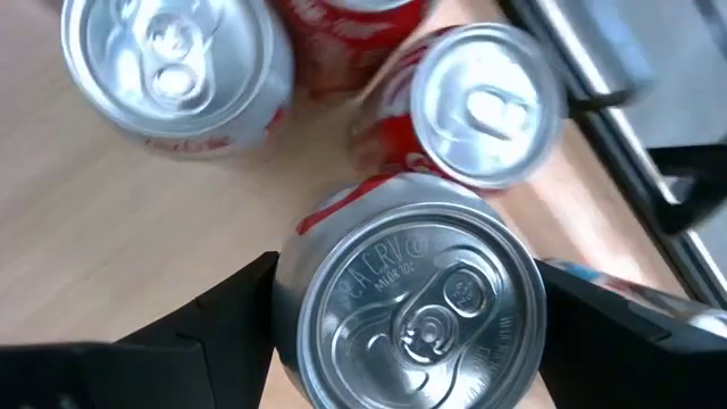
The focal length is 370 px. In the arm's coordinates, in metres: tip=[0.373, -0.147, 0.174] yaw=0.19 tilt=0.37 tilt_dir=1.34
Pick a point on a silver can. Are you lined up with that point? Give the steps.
Silver can: at (411, 298)
Where the gripper would land: (406, 266)
Offset right in the picture ≈ -0.006 m
Offset up in the picture ≈ -0.001 m
Picture right, in the arm's axes = (cos(yaw), sin(yaw)) = (cos(0.19), sin(0.19)) = (0.982, 0.189)
Picture up, in the arm's axes = (-sin(yaw), cos(yaw)) = (-0.189, 0.982)
Move = offset right · picture right + offset up · picture up = -0.006 · (0.982, 0.189) + (-0.001) · (-0.189, 0.982) = (-0.006, -0.002) m
Goal = tip + move = (0.373, -0.147) + (-0.006, -0.002) = (0.367, -0.149) m
Distance to move = √((-0.006)² + (-0.002)²) = 0.006 m
Lined up (within 0.02 m)? 0.006 < 0.02, so yes
